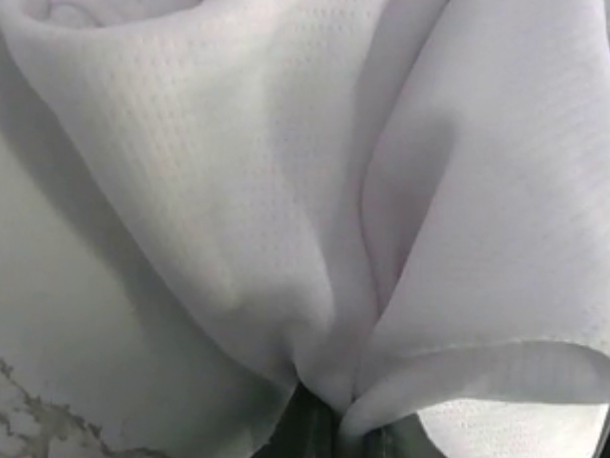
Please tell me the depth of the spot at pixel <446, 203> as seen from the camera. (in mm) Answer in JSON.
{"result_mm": 117}

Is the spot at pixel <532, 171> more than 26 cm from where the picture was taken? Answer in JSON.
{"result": false}

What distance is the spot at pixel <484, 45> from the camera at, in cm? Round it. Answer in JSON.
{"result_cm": 12}

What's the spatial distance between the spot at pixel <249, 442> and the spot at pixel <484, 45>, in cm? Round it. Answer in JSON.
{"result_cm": 8}

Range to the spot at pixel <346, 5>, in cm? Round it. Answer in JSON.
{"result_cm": 11}

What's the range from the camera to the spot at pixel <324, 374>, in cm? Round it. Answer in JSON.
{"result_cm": 13}

